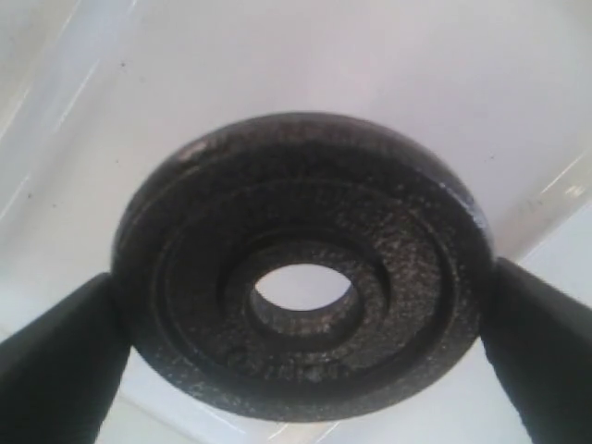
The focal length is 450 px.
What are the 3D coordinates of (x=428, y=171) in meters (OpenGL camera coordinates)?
(0.026, 0.006, -0.089)

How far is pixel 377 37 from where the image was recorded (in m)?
0.174

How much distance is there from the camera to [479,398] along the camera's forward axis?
0.728 ft

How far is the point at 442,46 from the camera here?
0.574 feet

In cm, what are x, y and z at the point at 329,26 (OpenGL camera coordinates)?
(1.3, 6.7, -17.2)

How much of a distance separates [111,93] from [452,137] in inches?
5.39

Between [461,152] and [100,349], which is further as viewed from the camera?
[461,152]

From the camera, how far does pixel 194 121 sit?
182 mm

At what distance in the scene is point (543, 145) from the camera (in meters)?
0.187

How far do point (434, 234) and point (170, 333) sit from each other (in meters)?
0.059

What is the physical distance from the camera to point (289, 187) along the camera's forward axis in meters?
0.088

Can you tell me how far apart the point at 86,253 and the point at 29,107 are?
65 mm

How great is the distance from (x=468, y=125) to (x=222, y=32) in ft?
0.337

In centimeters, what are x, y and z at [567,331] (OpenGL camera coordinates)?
(4.6, -2.2, -7.8)

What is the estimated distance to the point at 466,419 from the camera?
226 millimetres

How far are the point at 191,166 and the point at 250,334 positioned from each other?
0.039m

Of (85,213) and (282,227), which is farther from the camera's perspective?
(85,213)

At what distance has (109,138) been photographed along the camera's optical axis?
0.186 m

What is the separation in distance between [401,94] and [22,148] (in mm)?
155

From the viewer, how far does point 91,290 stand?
0.306ft
